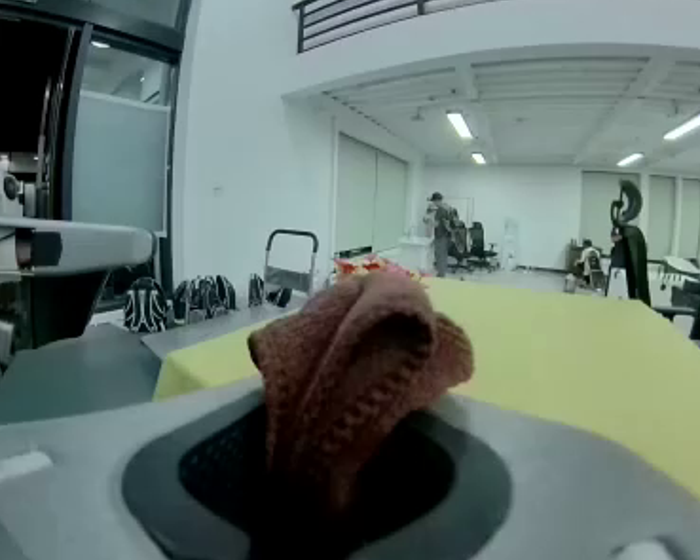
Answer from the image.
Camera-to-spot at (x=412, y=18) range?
2.01 m

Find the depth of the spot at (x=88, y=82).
1.45 m

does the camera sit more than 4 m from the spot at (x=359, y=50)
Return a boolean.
False

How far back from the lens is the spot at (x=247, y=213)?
2.86 m

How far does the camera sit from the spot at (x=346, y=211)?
4.71 m

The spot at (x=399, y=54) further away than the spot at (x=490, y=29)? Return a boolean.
True

